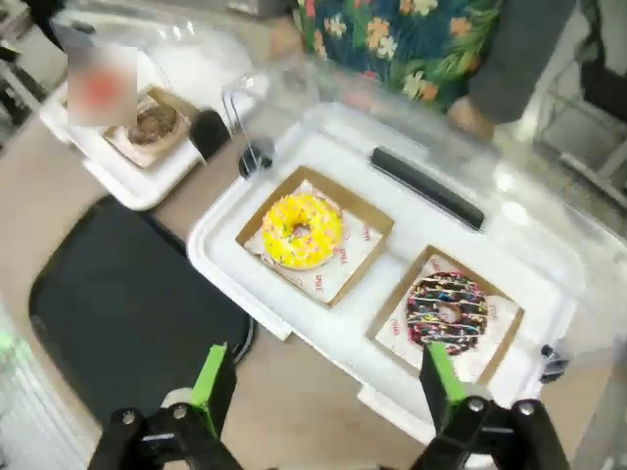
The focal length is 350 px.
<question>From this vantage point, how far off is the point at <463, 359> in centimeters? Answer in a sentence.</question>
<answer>That's 36.1cm.</answer>
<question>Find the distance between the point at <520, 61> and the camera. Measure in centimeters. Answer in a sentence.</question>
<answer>Its depth is about 37.5cm.</answer>
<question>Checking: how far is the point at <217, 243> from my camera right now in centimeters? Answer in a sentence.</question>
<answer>Its depth is about 43.8cm.</answer>
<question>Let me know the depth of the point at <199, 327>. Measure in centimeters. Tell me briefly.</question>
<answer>Roughly 41.1cm.</answer>
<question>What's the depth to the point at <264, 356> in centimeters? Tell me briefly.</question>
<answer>39.1cm from the camera.</answer>
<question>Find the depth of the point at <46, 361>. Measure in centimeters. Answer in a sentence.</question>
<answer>That's 40.2cm.</answer>
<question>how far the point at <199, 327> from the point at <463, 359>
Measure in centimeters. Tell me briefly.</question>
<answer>Around 31.5cm, point to point.</answer>
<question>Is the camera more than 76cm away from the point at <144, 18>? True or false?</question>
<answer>False</answer>
